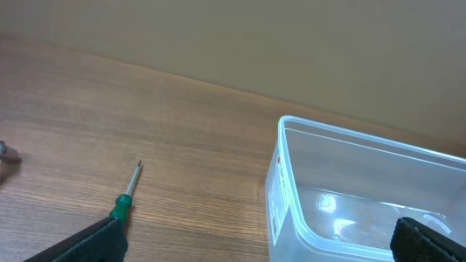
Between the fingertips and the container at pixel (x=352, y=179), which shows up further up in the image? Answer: the container at pixel (x=352, y=179)
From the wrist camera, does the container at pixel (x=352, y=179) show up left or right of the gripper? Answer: right
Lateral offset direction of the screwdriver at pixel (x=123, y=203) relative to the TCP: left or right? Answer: left
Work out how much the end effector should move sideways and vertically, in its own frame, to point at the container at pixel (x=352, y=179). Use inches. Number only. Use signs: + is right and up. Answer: 4.9, -6.1
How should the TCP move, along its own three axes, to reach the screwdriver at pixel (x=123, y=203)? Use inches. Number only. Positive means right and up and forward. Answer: -5.3, -4.4, 5.7
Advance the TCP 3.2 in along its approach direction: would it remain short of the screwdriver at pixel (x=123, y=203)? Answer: yes
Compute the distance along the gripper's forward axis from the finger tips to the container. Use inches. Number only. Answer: 9.7
